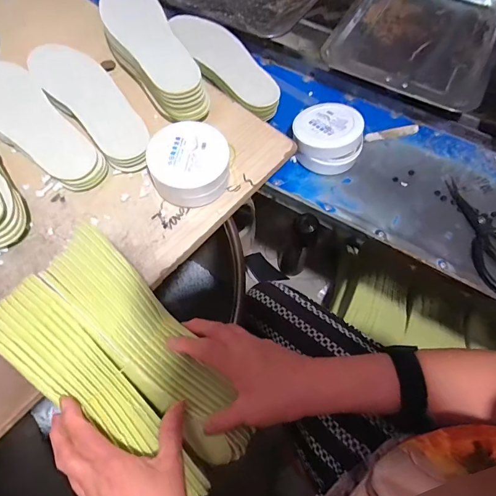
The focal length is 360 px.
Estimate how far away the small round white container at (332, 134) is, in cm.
55.2
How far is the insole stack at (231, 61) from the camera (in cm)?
59.3
